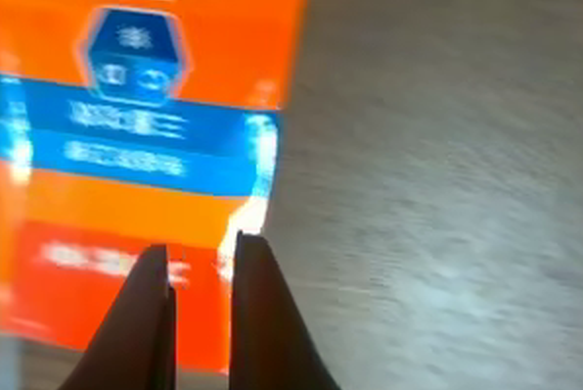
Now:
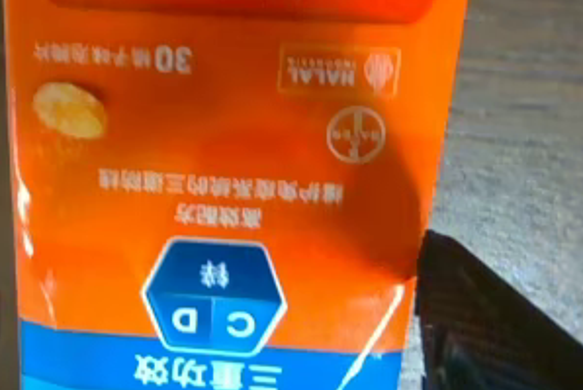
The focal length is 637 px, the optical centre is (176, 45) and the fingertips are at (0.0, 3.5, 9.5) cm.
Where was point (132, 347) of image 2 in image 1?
[70, 95]
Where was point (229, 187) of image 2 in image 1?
out of view
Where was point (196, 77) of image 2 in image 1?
out of view
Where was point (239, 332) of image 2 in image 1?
[152, 86]
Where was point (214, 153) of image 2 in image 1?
out of view
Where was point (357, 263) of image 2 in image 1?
[244, 34]
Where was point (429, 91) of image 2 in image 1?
out of view
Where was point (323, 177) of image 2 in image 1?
out of view
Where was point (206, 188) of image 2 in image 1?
out of view
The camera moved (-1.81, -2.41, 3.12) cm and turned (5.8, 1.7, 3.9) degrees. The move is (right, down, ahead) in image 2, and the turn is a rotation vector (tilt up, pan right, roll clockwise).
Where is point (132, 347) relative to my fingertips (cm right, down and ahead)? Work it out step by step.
Match in image 1: (70, 95)
Lens distortion: small
Without the rotation = (70, 95) rotated by (-5.8, -1.7, -3.9) degrees = (55, 169)
Parallax in y = 169 - 347 = -178 px
Pixels from centre = 169 - 45 = 124 px
Depth = (focal length × move down - pixels from centre × move ahead) / parallax = (637 × (-2.41) - 124 × 3.12) / (-178) = (-1535.17 - 386.88) / (-178) = -1922.05 / (-178) = 10.8 cm
Right of the camera = (x - centre x) × depth / focal length = (132 - 176) × 10.8 / 637 = -0.7 cm
Down from the camera = (y - centre y) × depth / focal length = (347 - 45) × 10.8 / 637 = 5.1 cm
Offset = (right, down, depth) - fingertips = (-0.7, 5.1, 10.8) - (0.0, 3.5, 9.5) = (-0.7, 1.6, 1.3) cm
If I closed now, would that point be between the fingertips? no
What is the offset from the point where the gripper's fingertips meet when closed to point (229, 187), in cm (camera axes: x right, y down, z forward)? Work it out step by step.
Match in image 1: out of view, so can't triangulate
Depth by eye ≈ 9.8 cm
Right of the camera = (x - centre x) × depth / focal length = (229 - 176) × 9.8 / 637 = 0.8 cm
Down from the camera = (y - centre y) × depth / focal length = (187 - 45) × 9.8 / 637 = 2.2 cm
Offset = (right, down, depth) - fingertips = (0.8, 2.2, 9.8) - (0.0, 3.5, 9.5) = (0.8, -1.3, 0.3) cm
If I closed now, would that point be between the fingertips? maybe
